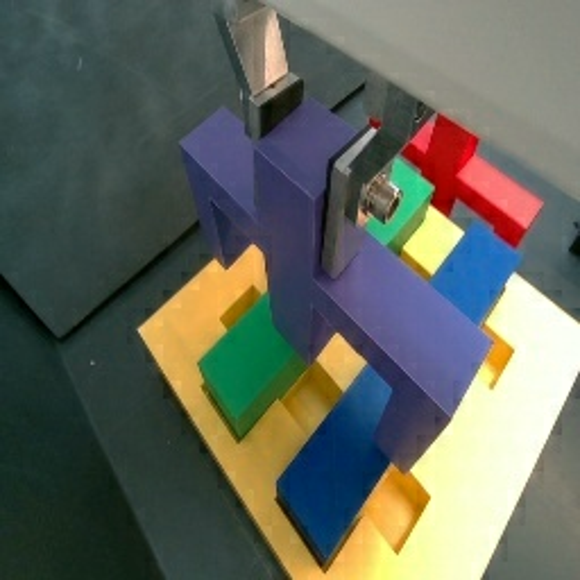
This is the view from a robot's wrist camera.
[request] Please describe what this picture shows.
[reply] A gripper with metal fingers holds a purple block above a yellow board with recesses, in which green and blue blocks are placed, while a red block lies nearby.
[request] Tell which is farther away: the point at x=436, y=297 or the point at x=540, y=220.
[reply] The point at x=540, y=220
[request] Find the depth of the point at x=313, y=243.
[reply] 13.1 cm
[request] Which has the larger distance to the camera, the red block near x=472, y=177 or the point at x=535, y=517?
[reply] The red block near x=472, y=177
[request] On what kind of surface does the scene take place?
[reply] The scene takes place on a dark, flat surface.
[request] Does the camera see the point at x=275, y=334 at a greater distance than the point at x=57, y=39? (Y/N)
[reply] N
